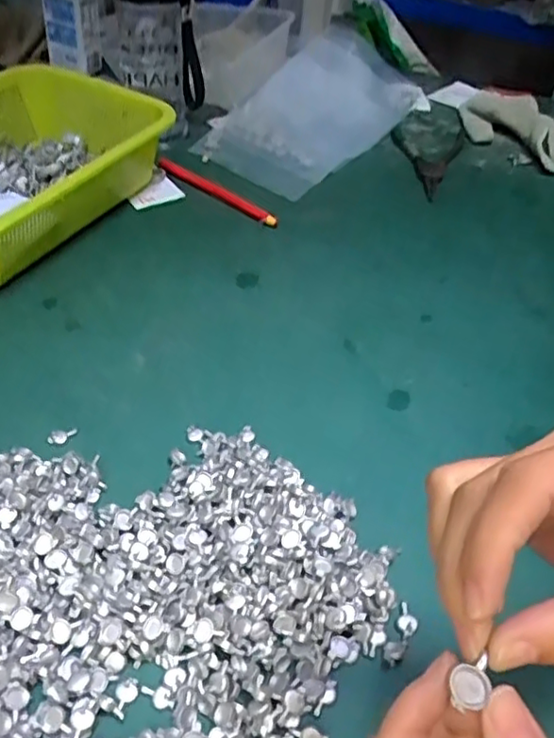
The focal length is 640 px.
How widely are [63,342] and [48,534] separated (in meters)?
0.179

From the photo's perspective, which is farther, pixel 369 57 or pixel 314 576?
pixel 369 57

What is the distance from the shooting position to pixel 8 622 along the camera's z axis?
311 millimetres

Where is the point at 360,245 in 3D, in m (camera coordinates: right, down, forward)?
(0.078, -0.114, 0.589)

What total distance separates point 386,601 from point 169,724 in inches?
4.83

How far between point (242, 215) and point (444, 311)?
0.219 m

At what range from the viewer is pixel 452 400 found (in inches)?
18.40

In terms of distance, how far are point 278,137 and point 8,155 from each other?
286 millimetres

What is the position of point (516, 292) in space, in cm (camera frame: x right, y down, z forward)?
(20.9, -6.7, 55.4)

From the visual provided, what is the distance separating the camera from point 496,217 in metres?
0.680

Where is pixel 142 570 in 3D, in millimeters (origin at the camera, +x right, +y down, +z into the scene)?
(-71, 108, 337)

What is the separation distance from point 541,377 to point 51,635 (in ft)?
1.255

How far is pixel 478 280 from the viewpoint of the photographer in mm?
563

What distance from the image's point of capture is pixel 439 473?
0.201 metres

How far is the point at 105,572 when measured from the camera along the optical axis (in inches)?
13.37

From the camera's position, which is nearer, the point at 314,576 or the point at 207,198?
the point at 314,576

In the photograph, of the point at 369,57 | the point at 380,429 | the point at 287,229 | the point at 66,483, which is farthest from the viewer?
the point at 369,57

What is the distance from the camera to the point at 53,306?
50.7cm

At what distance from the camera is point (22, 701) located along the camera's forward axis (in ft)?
0.955

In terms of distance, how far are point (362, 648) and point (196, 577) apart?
95 millimetres

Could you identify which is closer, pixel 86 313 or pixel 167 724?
pixel 167 724

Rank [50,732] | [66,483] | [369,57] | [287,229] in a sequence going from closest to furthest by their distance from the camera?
[50,732] < [66,483] < [287,229] < [369,57]

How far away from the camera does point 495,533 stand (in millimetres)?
164
